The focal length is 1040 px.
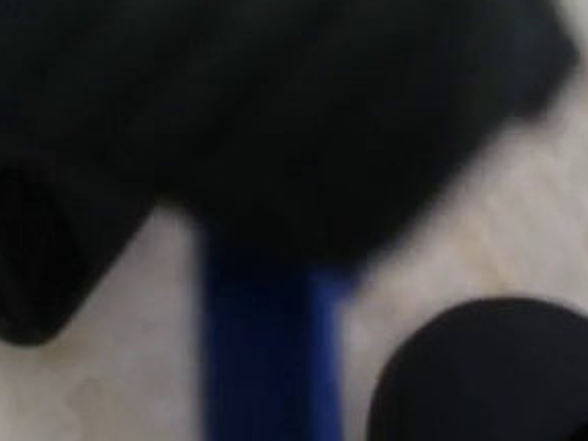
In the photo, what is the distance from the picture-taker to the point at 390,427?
265 millimetres

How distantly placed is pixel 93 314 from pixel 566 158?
19.4 centimetres

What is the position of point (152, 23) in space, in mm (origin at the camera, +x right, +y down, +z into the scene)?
(-6, -8, 42)

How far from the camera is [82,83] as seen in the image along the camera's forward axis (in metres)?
0.043

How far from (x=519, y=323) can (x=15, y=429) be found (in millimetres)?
144

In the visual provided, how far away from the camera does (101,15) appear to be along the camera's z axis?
0.138ft

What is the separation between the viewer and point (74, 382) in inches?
9.69

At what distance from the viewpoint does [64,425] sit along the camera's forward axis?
0.785 feet

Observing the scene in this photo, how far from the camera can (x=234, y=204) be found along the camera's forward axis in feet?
0.146

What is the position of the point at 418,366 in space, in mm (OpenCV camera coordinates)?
(33, 39, 274)

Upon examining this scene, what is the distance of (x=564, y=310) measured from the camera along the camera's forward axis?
30.6 centimetres

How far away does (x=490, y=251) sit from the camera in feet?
1.084

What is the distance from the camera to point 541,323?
0.298 meters

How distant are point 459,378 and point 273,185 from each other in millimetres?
238

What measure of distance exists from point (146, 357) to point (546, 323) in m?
0.118

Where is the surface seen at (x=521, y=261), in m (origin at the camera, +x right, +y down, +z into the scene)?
(0.074, 0.013, 0.334)

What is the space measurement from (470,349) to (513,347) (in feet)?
0.046
